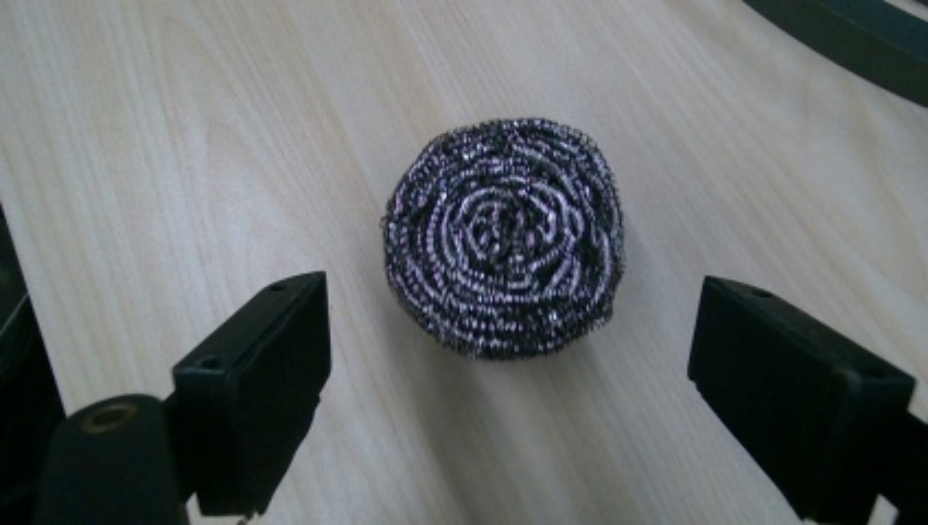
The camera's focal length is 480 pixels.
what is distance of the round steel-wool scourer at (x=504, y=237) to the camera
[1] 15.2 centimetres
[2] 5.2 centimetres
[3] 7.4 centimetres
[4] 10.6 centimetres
[4] 10.6 centimetres
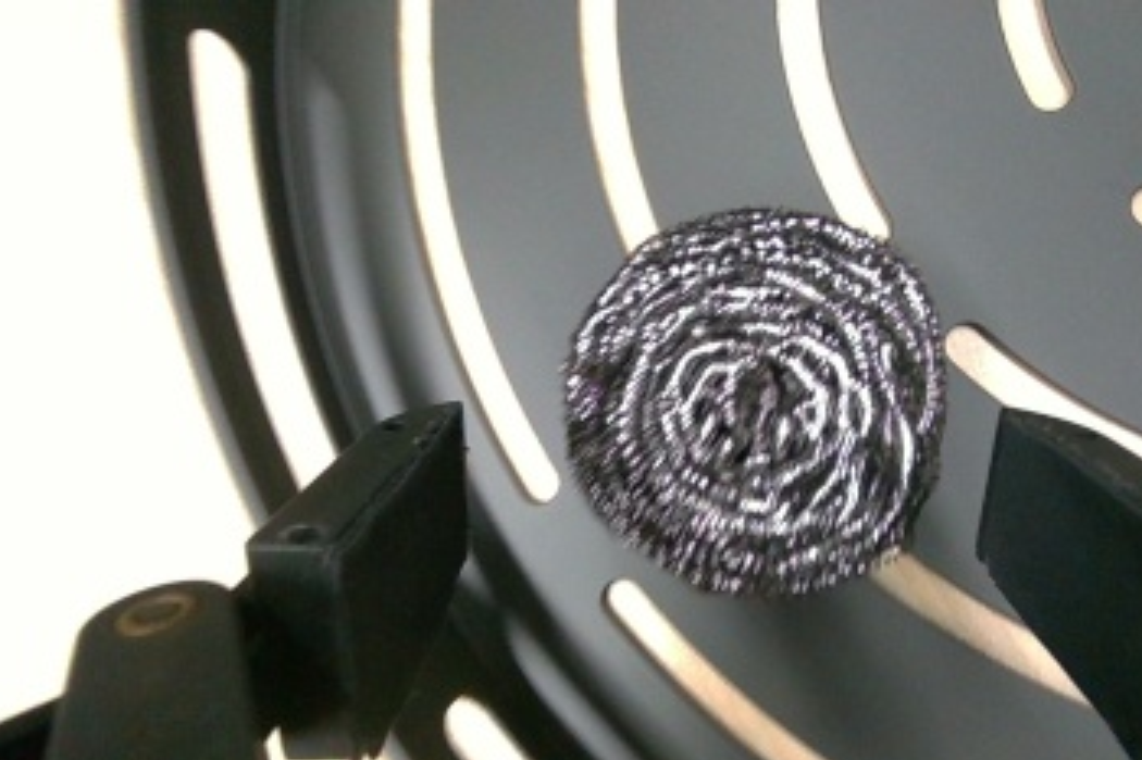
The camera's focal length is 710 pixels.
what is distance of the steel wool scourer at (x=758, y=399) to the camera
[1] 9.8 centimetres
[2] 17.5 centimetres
[1] 9.8 centimetres
